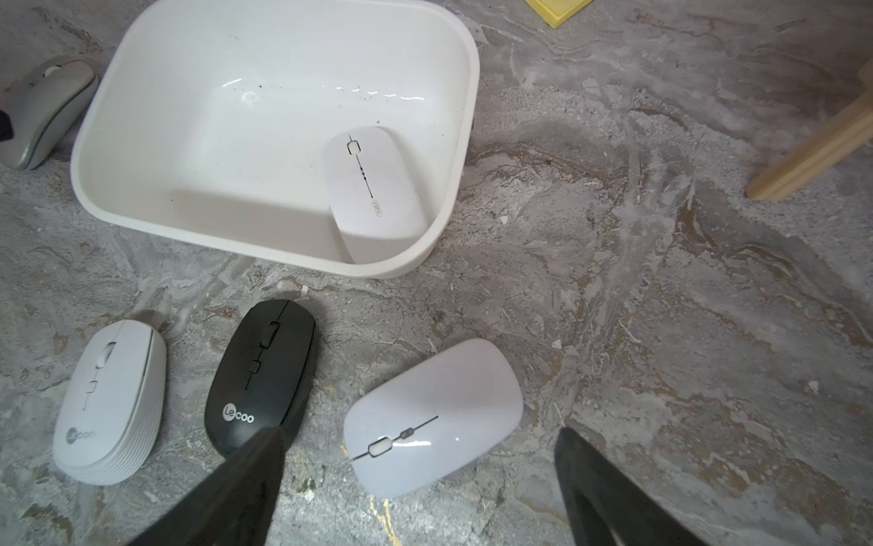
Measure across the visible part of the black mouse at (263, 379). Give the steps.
Actual size ~ 5.8 cm
Edges: (217, 368), (309, 390)
Apparent size = sqrt((309 - 217)**2 + (390 - 368)**2) = 95 px
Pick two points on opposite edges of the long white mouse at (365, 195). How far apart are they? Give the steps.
Actual size ~ 5.7 cm
Edges: (331, 209), (410, 177)
Apparent size = sqrt((410 - 331)**2 + (209 - 177)**2) = 85 px
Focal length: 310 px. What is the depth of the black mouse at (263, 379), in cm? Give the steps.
Distance = focal length * actual size / apparent size = 310 * 5.8 / 95 = 18.9 cm
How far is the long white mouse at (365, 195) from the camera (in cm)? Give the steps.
Distance = focal length * actual size / apparent size = 310 * 5.7 / 85 = 20.8 cm
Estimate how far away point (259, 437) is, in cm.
8.7
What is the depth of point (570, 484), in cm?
8.6
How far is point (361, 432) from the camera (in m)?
0.184
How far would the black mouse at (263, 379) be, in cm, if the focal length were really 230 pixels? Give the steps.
Distance = focal length * actual size / apparent size = 230 * 5.8 / 95 = 14.0 cm
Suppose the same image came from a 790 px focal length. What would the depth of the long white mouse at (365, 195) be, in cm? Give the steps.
Distance = focal length * actual size / apparent size = 790 * 5.7 / 85 = 53.0 cm
